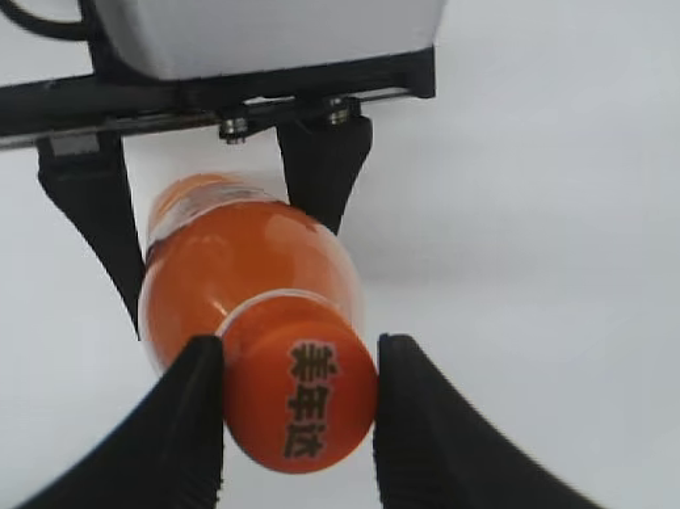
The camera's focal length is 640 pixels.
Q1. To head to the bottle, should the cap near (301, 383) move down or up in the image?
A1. up

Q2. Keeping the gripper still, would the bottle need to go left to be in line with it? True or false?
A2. false

